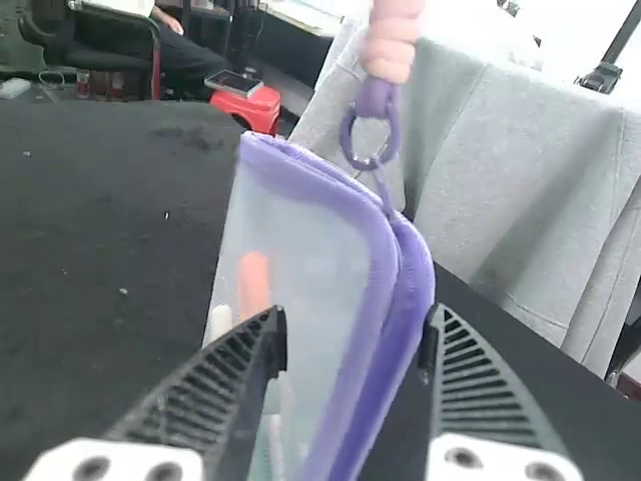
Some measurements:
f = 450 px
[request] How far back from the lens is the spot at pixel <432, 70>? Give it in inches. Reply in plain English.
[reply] The camera is separated from the spot at pixel <432, 70> by 24.1 in.
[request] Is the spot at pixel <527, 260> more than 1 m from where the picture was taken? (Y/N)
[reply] N
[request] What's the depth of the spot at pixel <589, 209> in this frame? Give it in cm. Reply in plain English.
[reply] From where the picture was taken, the spot at pixel <589, 209> is about 53.5 cm away.
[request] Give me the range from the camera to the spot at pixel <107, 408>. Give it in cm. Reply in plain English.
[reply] The spot at pixel <107, 408> sits 30.3 cm from the camera.
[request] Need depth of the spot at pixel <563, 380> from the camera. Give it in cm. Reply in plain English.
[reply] Seen from the camera, the spot at pixel <563, 380> lies at a depth of 44.6 cm.
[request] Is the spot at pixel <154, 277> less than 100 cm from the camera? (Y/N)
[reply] Y
